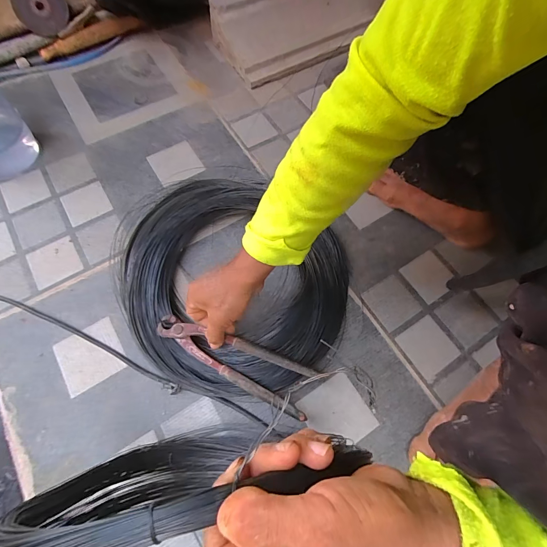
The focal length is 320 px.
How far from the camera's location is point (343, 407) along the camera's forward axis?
1.457 ft

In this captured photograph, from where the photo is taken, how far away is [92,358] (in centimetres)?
45.1

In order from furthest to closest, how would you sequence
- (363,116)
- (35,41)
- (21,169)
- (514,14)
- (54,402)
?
(35,41) → (21,169) → (54,402) → (363,116) → (514,14)

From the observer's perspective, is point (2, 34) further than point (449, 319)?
Yes

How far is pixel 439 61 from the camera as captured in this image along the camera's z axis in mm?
190

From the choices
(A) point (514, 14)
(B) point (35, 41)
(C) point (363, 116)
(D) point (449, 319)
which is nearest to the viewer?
(A) point (514, 14)

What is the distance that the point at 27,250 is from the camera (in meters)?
0.50

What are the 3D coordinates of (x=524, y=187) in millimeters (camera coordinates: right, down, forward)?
(257, -88, 324)

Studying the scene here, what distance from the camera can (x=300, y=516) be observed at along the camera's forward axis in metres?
0.15

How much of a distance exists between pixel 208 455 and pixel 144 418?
99 millimetres

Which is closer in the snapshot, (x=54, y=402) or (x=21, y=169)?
(x=54, y=402)

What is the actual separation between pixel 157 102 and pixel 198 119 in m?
0.09

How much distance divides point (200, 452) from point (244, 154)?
0.48 meters

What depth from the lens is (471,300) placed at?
0.51 metres

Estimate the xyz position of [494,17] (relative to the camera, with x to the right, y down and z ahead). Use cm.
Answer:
(11.4, -13.3, 16.1)

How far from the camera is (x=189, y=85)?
0.65 m

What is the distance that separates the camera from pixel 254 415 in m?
0.43

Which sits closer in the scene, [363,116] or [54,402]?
[363,116]

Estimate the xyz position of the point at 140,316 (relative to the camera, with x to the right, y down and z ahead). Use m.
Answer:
(-0.186, 0.060, 0.450)

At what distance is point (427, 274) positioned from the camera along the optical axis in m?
0.52

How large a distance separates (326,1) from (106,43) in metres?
0.48

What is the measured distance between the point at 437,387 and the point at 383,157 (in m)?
0.35

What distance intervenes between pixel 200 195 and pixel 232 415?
33.4cm
